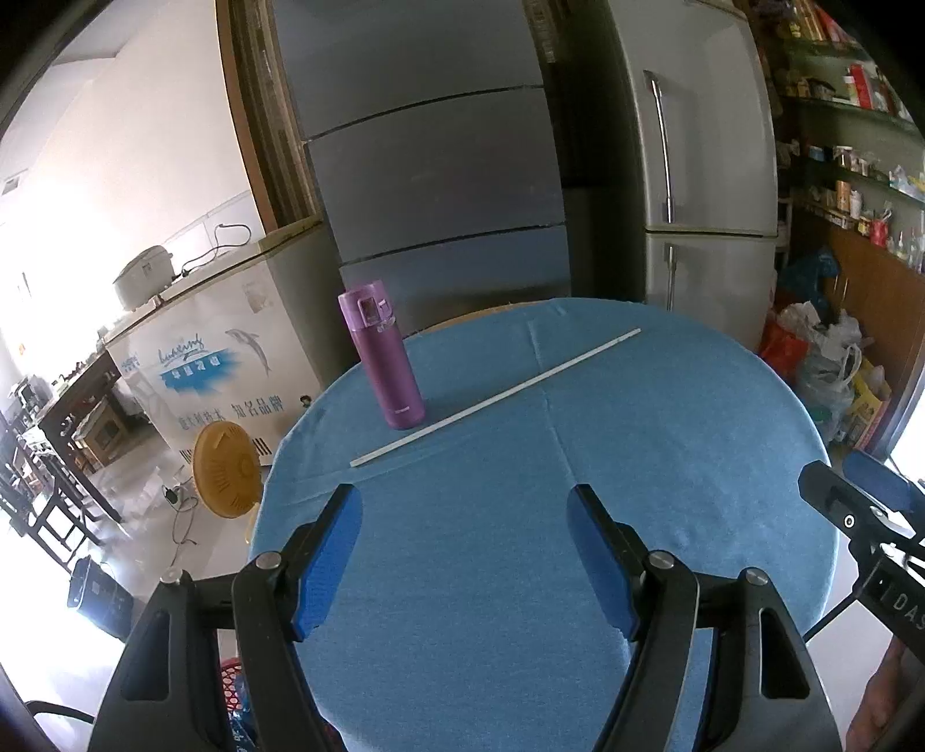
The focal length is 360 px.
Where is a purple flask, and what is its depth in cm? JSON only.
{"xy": [364, 306], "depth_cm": 41.3}
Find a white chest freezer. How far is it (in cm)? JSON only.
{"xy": [245, 338], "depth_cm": 99.1}
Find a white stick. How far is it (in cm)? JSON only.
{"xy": [463, 413], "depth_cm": 53.1}
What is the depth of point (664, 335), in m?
0.597
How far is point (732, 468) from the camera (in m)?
0.345
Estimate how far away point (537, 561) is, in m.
0.328
